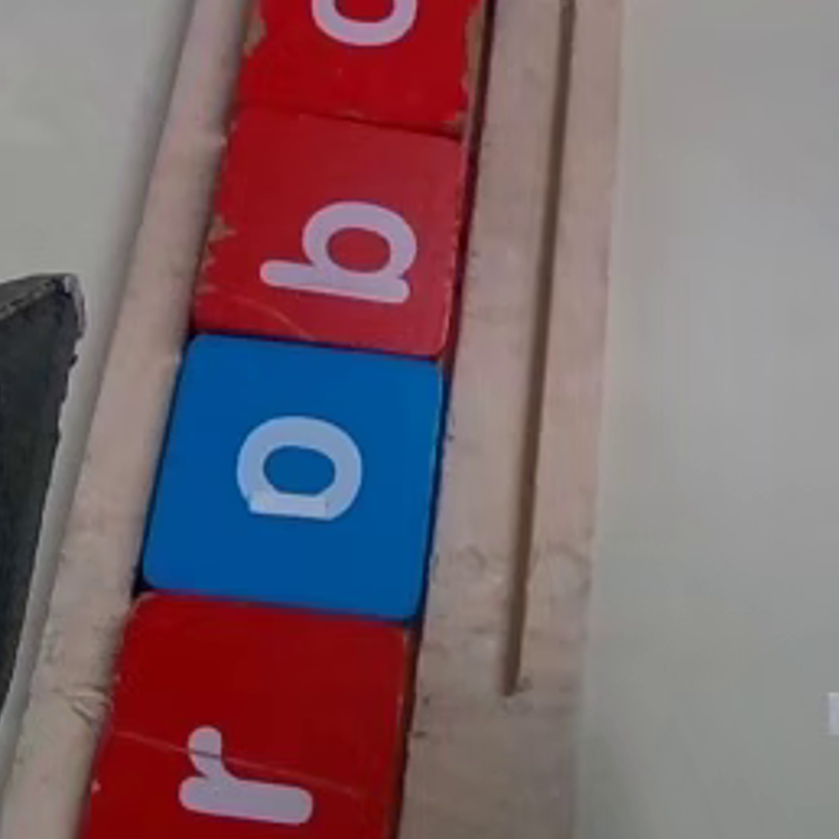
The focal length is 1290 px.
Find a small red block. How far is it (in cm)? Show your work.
Position in the image: (248, 769)
Edge pixels: (103, 745), (399, 785)
Size in pixels = √((399 - 103)² + (785 - 745)²) = 299 px
Actual size ≈ 3.1 cm
Distance = focal length · actual size / size in pixels = 1290 · 3.1 / 299 = 13.4 cm
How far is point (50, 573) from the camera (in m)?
0.150
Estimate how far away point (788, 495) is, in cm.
15.7
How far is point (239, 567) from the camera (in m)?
0.142
